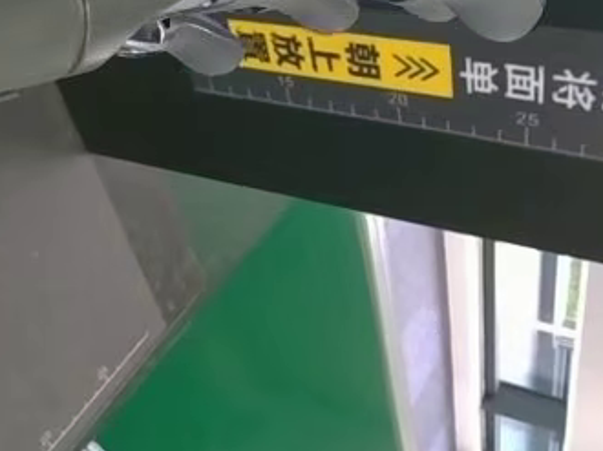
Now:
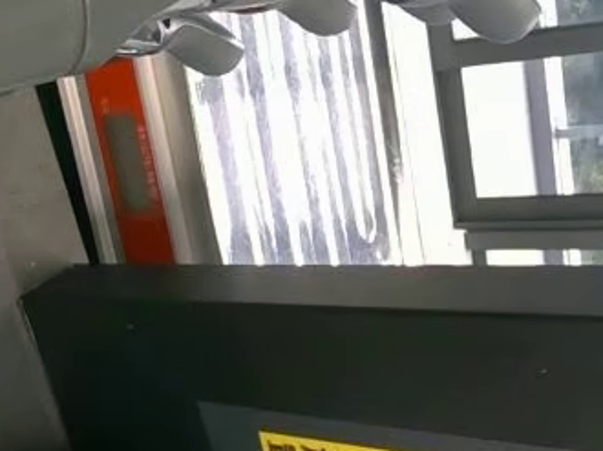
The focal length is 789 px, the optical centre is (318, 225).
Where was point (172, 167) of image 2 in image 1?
out of view
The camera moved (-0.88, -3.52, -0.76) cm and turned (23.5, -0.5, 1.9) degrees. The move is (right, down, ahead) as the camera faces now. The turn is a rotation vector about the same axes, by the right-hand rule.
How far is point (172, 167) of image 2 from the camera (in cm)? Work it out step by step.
In image 1: out of view, so can't triangulate
Depth by eye ~ 41.0 cm
